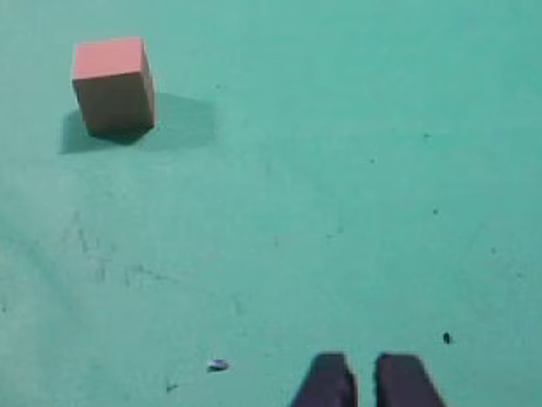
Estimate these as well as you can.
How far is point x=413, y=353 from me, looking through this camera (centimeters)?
28.5 centimeters
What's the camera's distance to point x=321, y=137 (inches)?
15.0 inches
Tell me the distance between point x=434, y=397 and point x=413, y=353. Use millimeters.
185 millimeters
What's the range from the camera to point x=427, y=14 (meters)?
0.454 meters
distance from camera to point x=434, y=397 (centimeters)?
10.4 centimeters
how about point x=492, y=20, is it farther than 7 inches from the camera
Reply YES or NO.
YES
